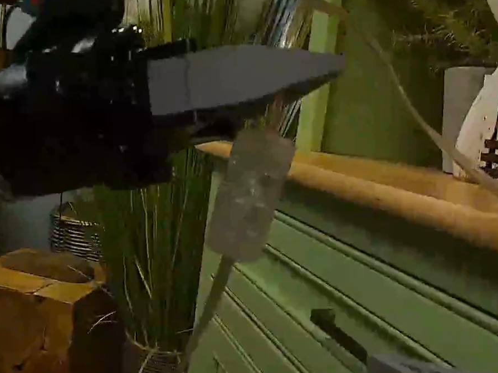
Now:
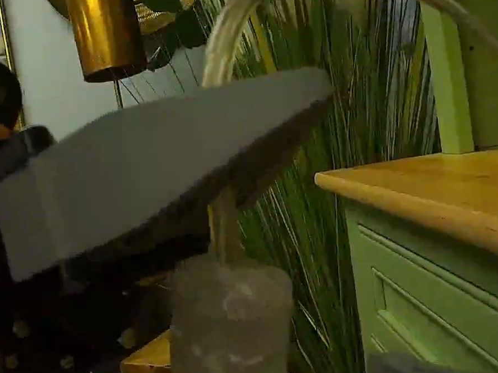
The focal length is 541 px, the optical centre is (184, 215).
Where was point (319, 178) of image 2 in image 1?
[200, 142]
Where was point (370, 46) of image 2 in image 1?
hidden
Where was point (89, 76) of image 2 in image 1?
out of view
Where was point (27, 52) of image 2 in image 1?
out of view
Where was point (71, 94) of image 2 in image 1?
out of view
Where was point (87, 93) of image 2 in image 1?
out of view
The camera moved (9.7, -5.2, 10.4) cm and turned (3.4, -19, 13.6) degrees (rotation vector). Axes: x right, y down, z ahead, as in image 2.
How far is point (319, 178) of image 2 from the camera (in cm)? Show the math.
In image 1: (200, 142)
Lens distortion: small
Without the rotation = (200, 142) rotated by (-3.4, 19, -13.6) degrees = (370, 147)
Shift in x = 370 - 319 = 51 px
Pixels from centre = 370 - 184 = 186 px
Depth = (focal length * move right - pixels from centre * move ahead) / shift = (541 * 9.7 - 186 * 10.4) / 51 = (5247.7 - 1934.4) / 51 = 3313.3 / 51 = 65.0 cm
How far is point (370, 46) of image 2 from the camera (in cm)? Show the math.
In image 1: hidden, so can't triangulate
Depth by eye: about 103.2 cm
